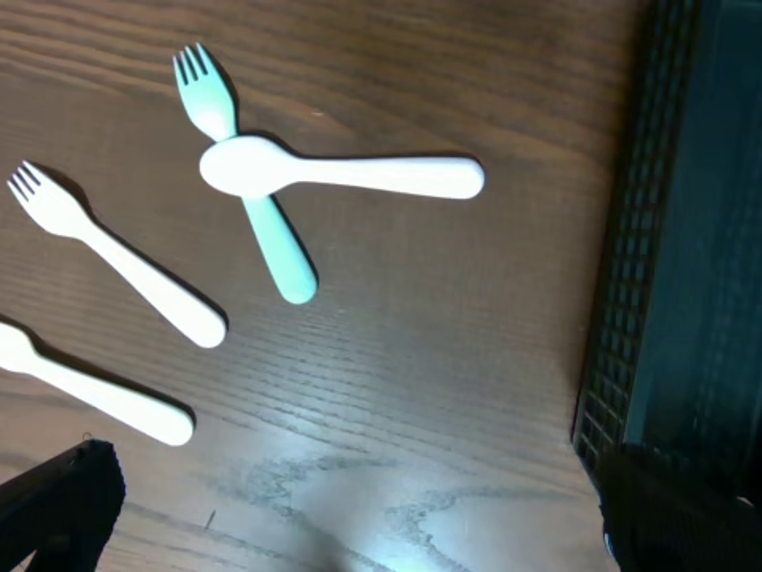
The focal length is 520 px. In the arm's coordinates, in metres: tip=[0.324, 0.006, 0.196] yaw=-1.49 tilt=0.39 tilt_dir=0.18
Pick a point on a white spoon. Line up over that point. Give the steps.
White spoon: pixel (248, 167)
Where the gripper would land: (366, 322)
Error right in the image ≈ -0.067 m
Error up in the image ≈ 0.087 m
Image right, in the arm's axes = (cos(yaw), sin(yaw)) = (cos(-1.49), sin(-1.49)) = (0.081, -0.997)
Image up, in the arm's axes = (-sin(yaw), cos(yaw)) = (0.997, 0.081)
Move = error right · image right + error up · image up = -0.067 · (0.081, -0.997) + 0.087 · (0.997, 0.081) = (0.081, 0.074) m
New position = tip + move = (0.324, 0.006) + (0.081, 0.074) = (0.405, 0.080) m
Length of the move = √(0.081² + 0.074²) = 0.110 m
Already lined up (within 0.02 m)? 0.110 ≥ 0.02, so no
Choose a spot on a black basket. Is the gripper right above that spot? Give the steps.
Black basket: pixel (721, 356)
Where the gripper would land: (366, 322)
Error right in the image ≈ 0.198 m
Error up in the image ≈ -0.015 m
Image right, in the arm's axes = (cos(yaw), sin(yaw)) = (cos(-1.49), sin(-1.49)) = (0.081, -0.997)
Image up, in the arm's axes = (-sin(yaw), cos(yaw)) = (0.997, 0.081)
Move = error right · image right + error up · image up = 0.198 · (0.081, -0.997) + (-0.015) · (0.997, 0.081) = (0.001, -0.199) m
New position = tip + move = (0.324, 0.006) + (0.001, -0.199) = (0.325, -0.193) m
Length of the move = √(0.001² + (-0.199)²) = 0.199 m
Lined up (within 0.02 m)? 0.199 ≥ 0.02, so no
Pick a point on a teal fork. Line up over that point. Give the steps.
Teal fork: pixel (207, 96)
Where the gripper would land: (366, 322)
Error right in the image ≈ -0.091 m
Error up in the image ≈ 0.126 m
Image right, in the arm's axes = (cos(yaw), sin(yaw)) = (cos(-1.49), sin(-1.49)) = (0.081, -0.997)
Image up, in the arm's axes = (-sin(yaw), cos(yaw)) = (0.997, 0.081)
Move = error right · image right + error up · image up = -0.091 · (0.081, -0.997) + 0.126 · (0.997, 0.081) = (0.118, 0.101) m
New position = tip + move = (0.324, 0.006) + (0.118, 0.101) = (0.442, 0.107) m
Length of the move = √(0.118² + 0.101²) = 0.155 m
Already lined up (within 0.02 m)? 0.155 ≥ 0.02, so no
